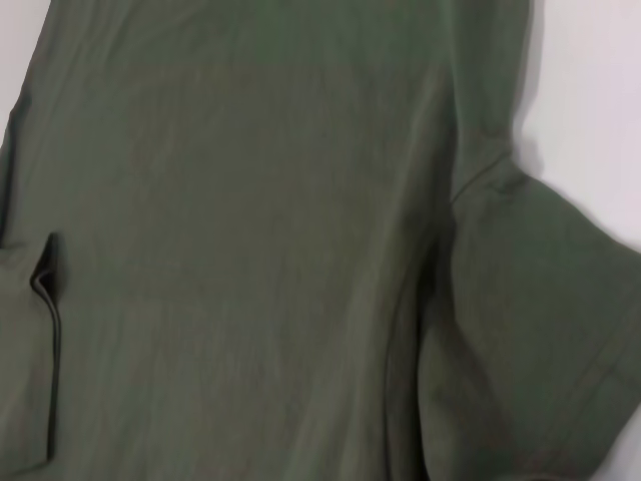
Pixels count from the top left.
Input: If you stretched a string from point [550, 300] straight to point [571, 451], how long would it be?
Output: roughly 0.053 metres
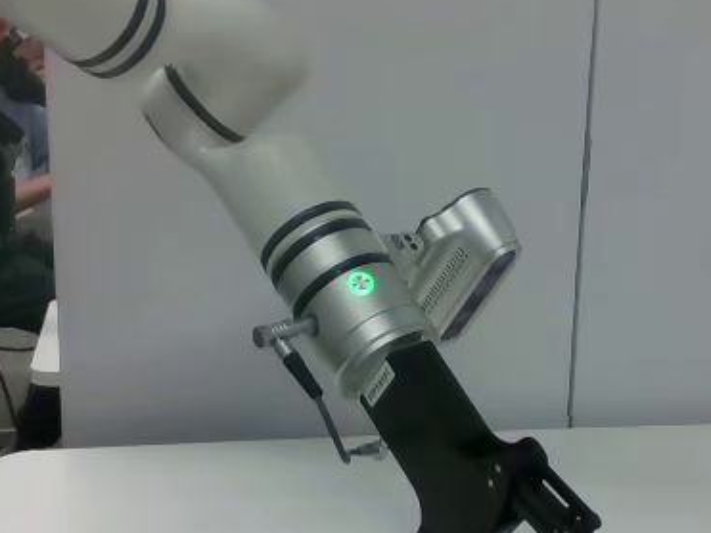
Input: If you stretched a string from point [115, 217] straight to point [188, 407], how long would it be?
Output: roughly 0.160 metres
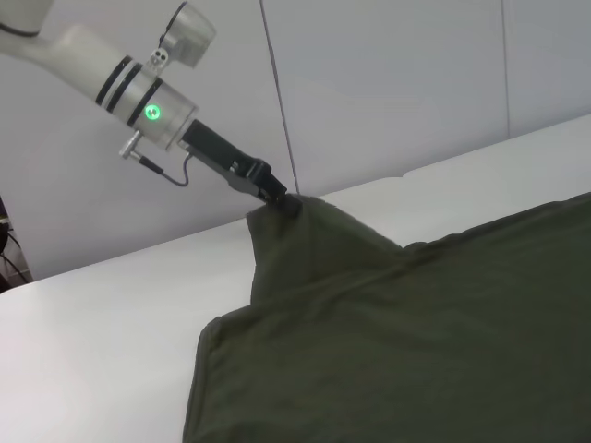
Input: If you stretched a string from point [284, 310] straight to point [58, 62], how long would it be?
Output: roughly 0.346 metres
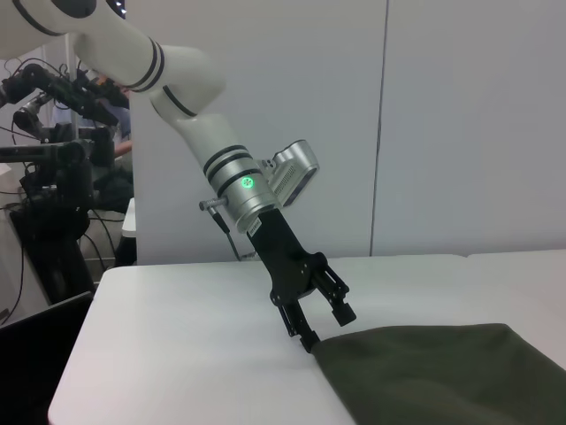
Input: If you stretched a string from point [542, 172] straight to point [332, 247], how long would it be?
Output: roughly 0.399 metres
